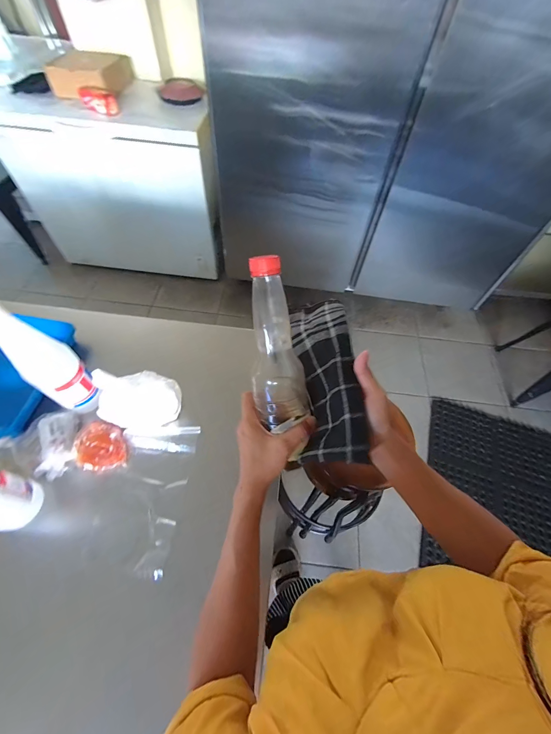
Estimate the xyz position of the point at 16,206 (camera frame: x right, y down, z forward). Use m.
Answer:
(-1.556, -0.962, 1.807)

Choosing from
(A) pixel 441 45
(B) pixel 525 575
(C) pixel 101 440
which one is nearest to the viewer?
(B) pixel 525 575

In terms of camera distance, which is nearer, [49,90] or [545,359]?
[49,90]

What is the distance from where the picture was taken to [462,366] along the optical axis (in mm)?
1590

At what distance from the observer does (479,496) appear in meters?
1.278

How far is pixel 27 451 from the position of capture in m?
0.506

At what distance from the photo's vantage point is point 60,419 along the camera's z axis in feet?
1.711

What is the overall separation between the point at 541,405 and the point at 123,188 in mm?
2345

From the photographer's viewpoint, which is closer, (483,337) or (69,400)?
(69,400)

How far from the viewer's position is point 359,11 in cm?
90.6

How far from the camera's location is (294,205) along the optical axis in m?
1.475

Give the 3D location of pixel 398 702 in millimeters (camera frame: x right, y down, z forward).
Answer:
(73, 200, 180)

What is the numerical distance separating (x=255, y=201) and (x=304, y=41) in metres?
0.571

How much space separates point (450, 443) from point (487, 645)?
4.479 feet

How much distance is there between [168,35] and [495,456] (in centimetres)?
257.5

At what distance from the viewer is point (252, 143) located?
127.0 cm

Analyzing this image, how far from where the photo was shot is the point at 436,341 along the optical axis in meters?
1.730

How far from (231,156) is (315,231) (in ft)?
1.688

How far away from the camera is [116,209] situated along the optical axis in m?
1.642

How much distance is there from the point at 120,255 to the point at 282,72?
4.158 ft

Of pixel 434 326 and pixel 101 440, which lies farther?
pixel 434 326

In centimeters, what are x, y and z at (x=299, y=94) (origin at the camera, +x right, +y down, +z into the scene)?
(8.9, -102.4, 113.0)

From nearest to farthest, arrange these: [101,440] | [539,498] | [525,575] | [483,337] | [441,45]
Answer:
[525,575]
[101,440]
[441,45]
[539,498]
[483,337]
